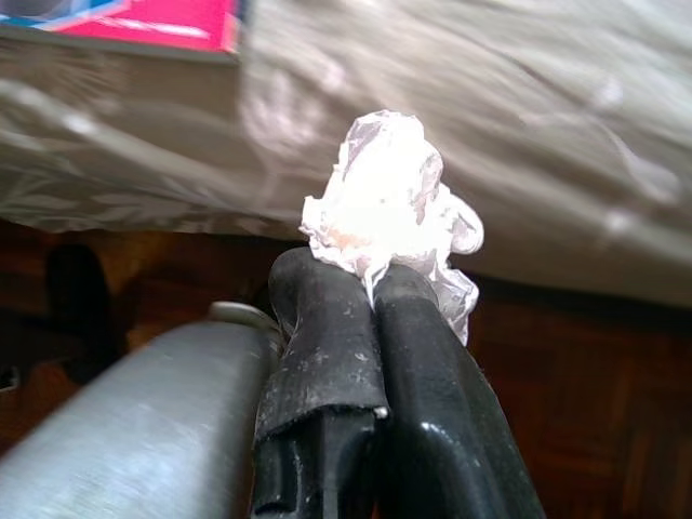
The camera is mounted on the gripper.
Measure the straight-line distance from the colourful book @ (131, 22) to the spot at (173, 79). [centimeters] Just the number.
Answer: 2.6
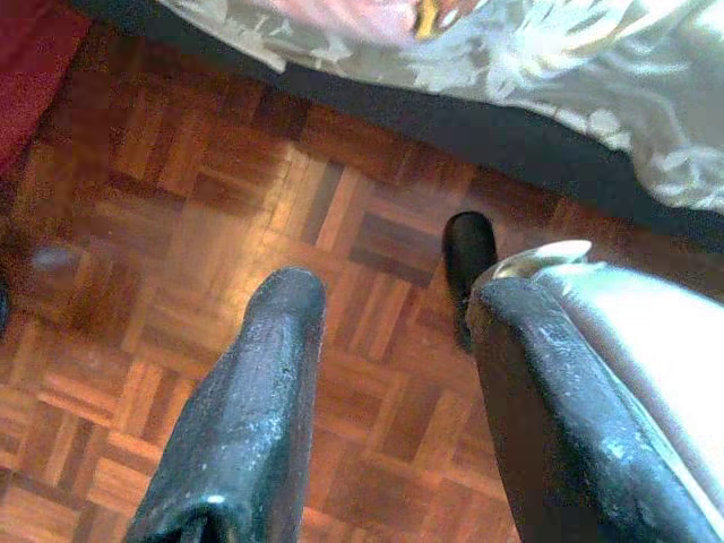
Measure the straight-line distance from the spot at (215, 247) to the parquet floor @ (170, 227). [centimeters] Just the number.
Answer: 7.2
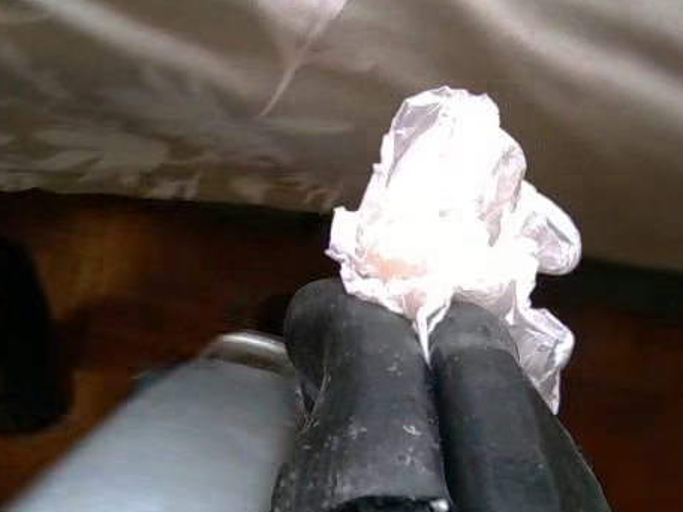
Measure the straight-line distance from the spot at (167, 63) to the crumpled white wad @ (451, 211). [centimeters] Just the number.
Answer: 16.2
